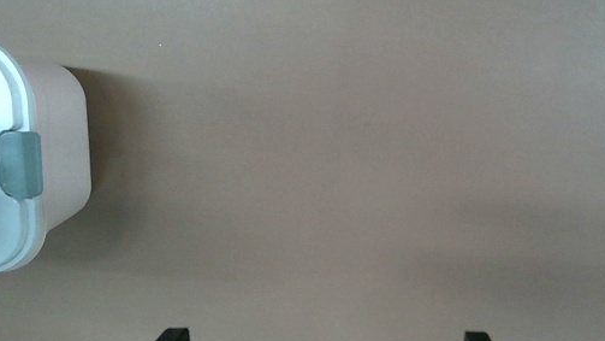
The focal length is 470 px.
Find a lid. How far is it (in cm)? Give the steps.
Pixel: (7, 142)
Endpoints: (9, 57), (9, 269)
Span in the image = 269 - 57 = 212 px
Real span: about 21.2 cm
Depth = focal length * real span / span in the image = 470 * 21.2 / 212 = 47.0 cm
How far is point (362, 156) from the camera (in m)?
0.59
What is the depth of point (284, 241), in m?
0.62
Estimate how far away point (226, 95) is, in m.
0.58
